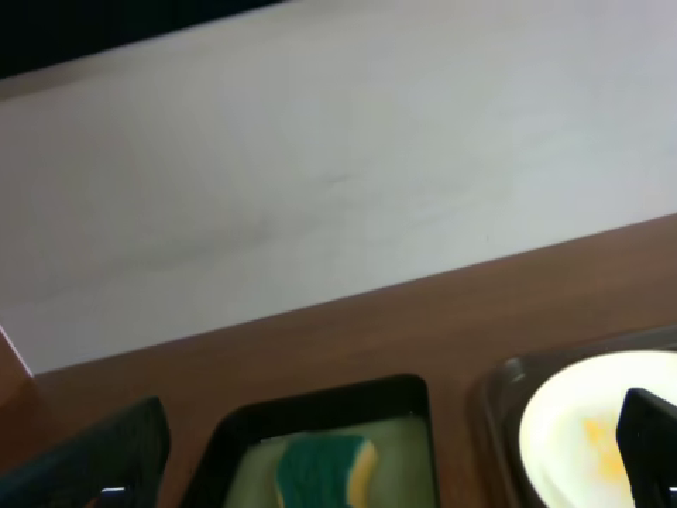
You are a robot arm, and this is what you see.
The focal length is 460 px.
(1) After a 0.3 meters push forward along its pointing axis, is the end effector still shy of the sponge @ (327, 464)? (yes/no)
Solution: No.
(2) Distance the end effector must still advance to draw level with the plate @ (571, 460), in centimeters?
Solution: Still 15.7 centimeters.
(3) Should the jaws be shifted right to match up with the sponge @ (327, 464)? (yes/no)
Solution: No.
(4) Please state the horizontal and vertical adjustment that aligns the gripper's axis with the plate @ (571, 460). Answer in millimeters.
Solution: The in-plane displacement from the gripper axis to the plate @ (571, 460) amounts to 125 millimeters right and 203 millimeters down.
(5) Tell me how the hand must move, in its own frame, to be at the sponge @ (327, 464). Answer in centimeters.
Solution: Move 5.1 centimeters left, 21.3 centimeters down and 16.2 centimeters forward.
